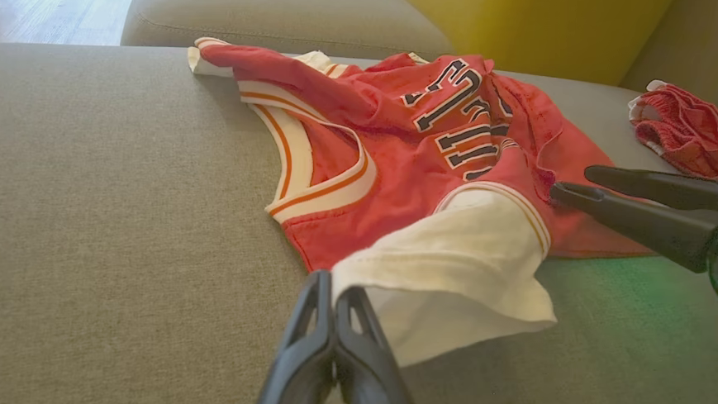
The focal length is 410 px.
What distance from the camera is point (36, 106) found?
10.80 inches

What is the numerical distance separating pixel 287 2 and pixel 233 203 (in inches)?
21.84

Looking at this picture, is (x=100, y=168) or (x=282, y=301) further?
(x=100, y=168)

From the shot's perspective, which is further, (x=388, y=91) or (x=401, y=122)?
(x=388, y=91)

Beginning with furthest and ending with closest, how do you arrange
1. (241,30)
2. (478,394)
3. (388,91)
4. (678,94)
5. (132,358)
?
(241,30)
(678,94)
(388,91)
(478,394)
(132,358)

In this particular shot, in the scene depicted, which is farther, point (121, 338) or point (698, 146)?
point (698, 146)

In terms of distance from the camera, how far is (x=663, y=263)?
0.955 feet

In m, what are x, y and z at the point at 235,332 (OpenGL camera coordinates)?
(-0.056, -0.060, -0.177)

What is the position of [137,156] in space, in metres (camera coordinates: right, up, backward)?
(-0.139, 0.029, -0.248)

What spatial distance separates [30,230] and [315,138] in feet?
0.57

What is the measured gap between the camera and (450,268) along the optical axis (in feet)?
0.41

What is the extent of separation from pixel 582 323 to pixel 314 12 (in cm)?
61.6

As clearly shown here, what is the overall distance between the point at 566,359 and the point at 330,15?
63.5cm

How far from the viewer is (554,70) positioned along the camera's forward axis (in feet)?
2.55

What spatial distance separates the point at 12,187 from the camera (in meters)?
0.21

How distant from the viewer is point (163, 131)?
273 millimetres

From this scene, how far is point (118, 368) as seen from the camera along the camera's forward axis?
0.504ft

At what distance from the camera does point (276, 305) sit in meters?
0.19

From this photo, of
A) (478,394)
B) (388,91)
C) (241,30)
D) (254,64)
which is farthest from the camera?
(241,30)

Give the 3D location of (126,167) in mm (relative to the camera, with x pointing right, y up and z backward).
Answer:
(-141, 21, -238)

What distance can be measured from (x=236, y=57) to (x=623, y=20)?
74.7 centimetres

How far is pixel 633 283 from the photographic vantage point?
0.27 m

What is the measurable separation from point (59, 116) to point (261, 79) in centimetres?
14.1
